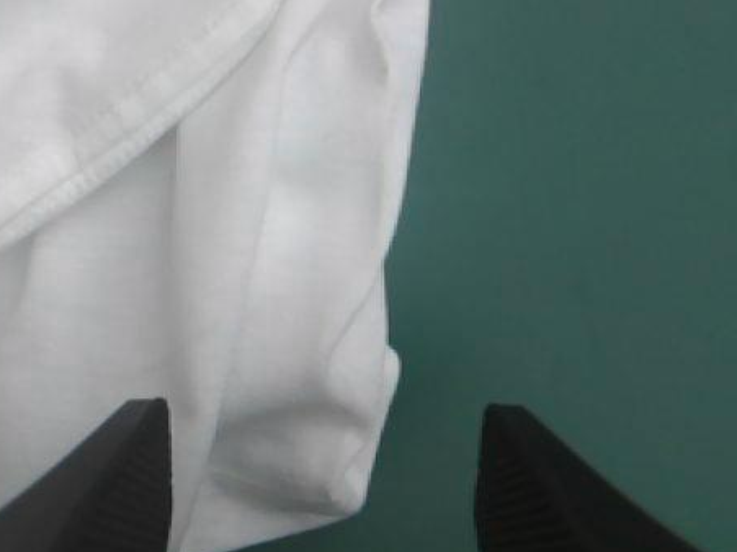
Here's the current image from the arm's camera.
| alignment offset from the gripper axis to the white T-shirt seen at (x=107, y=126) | left 0.041 meters and up 0.040 meters |
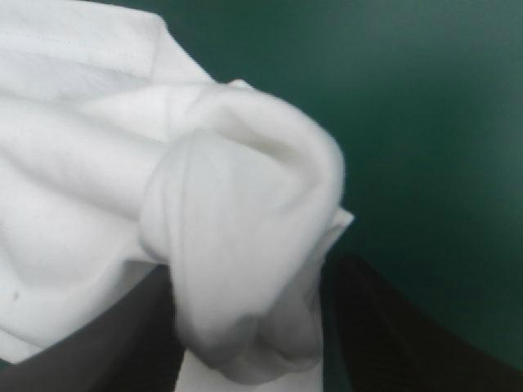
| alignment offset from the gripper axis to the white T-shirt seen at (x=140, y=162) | left 0.034 meters and up 0.038 meters |
